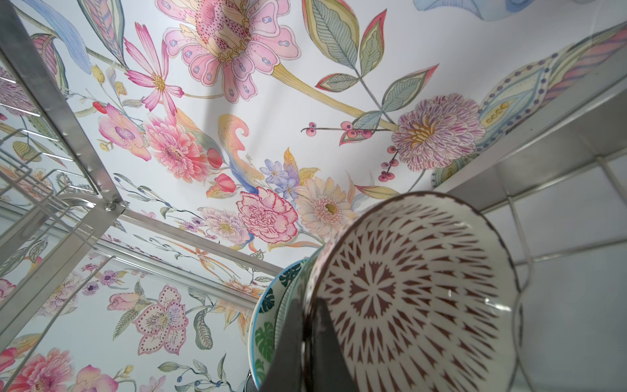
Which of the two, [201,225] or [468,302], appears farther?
[201,225]

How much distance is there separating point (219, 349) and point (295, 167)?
0.64m

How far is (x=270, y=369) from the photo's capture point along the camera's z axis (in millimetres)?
59

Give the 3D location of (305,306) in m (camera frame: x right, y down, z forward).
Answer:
(0.000, 0.043, 0.084)

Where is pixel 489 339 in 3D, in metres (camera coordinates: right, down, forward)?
(0.094, 0.073, 0.111)

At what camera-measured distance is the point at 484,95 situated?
213 millimetres

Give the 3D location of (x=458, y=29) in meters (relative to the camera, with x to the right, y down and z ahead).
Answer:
(0.133, -0.126, 0.189)

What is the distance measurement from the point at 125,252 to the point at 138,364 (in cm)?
29.4

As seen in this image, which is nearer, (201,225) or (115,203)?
(115,203)

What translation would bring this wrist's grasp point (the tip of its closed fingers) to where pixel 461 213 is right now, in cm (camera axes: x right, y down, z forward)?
(7.5, -3.8, 0.9)

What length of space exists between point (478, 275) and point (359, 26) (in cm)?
20.7

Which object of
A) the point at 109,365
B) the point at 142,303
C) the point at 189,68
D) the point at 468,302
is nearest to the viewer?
the point at 468,302

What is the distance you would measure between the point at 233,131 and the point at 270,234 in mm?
233

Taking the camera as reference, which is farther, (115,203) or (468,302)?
(115,203)

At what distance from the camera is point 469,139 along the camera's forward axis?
238 millimetres

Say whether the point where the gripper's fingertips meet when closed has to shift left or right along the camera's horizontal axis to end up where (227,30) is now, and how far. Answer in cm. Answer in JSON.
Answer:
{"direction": "left", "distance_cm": 8.0}

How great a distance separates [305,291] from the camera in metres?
0.09

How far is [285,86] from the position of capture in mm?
256

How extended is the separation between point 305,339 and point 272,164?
0.28 meters

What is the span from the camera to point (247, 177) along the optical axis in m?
0.37

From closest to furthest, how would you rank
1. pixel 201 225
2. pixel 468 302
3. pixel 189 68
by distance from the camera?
pixel 468 302, pixel 189 68, pixel 201 225

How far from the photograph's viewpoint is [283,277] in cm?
20.2

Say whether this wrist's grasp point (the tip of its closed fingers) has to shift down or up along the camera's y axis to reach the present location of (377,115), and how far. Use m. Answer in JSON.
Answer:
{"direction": "up", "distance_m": 0.127}

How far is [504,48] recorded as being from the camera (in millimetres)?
189

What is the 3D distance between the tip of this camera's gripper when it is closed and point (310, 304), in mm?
14

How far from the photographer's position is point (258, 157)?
13.27 inches

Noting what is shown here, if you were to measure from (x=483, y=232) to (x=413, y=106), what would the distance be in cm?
16.9
